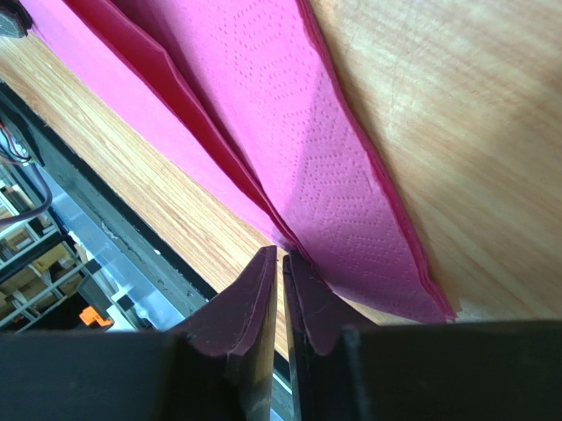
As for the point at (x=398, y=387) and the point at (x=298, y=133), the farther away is the point at (x=298, y=133).
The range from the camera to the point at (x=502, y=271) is 3 inches.
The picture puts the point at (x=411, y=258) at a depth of 4 inches.
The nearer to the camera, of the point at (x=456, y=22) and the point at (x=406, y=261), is the point at (x=456, y=22).
